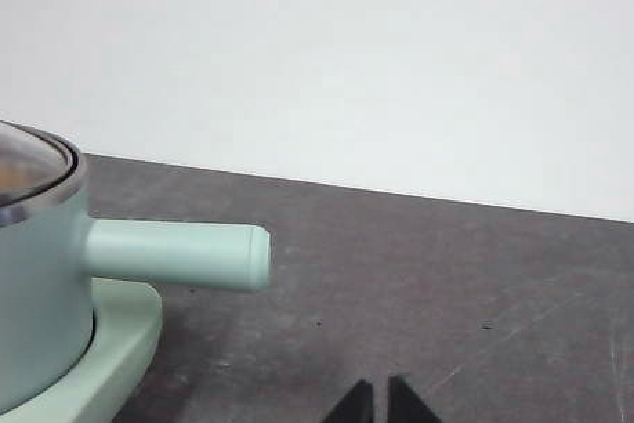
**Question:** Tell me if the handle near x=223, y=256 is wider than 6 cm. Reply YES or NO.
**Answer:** NO

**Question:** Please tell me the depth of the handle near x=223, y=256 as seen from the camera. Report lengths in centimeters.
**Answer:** about 27.3 cm

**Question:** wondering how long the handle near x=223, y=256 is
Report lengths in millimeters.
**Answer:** about 78 mm

